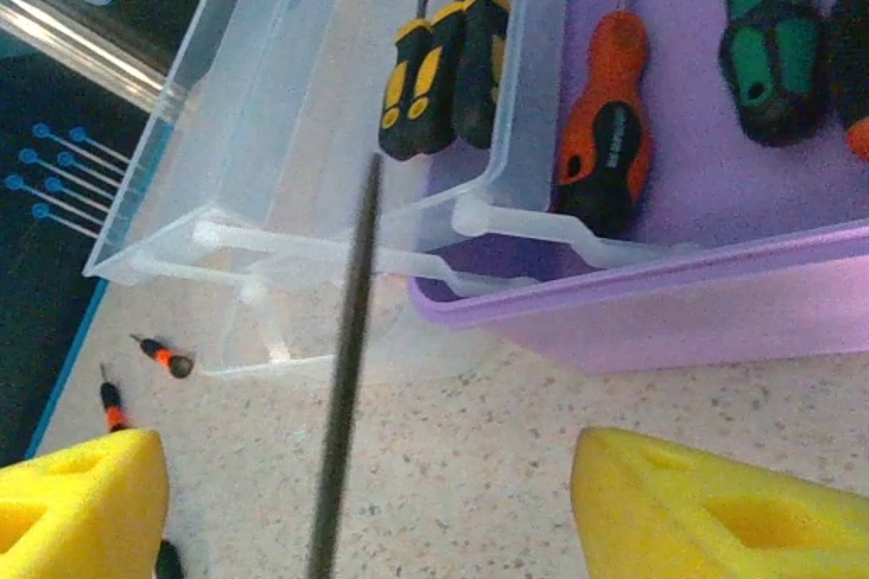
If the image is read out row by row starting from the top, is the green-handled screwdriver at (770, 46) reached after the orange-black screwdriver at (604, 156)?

no

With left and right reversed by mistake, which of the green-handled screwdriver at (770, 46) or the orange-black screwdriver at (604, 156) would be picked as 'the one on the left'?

the green-handled screwdriver

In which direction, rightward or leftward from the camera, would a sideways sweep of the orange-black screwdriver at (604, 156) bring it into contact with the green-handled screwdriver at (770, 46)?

rightward

